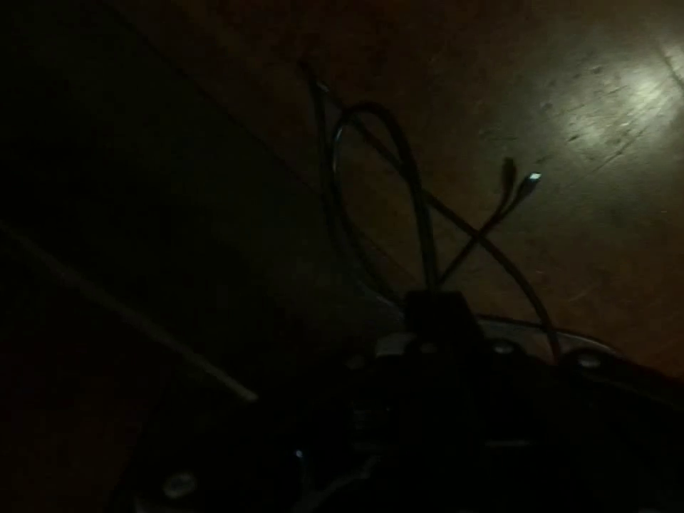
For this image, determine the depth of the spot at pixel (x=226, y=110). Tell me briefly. 17.0 inches from the camera.
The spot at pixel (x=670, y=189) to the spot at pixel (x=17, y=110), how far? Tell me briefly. Around 22.1 inches, point to point.
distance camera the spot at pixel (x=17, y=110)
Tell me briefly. 17.3 inches.
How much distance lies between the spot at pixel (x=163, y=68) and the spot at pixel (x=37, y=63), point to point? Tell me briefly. Somewhere around 4.0 inches.
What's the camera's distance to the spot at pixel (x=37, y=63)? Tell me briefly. Approximately 16.6 inches.
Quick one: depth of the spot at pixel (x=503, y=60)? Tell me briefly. Close to 16.1 inches.
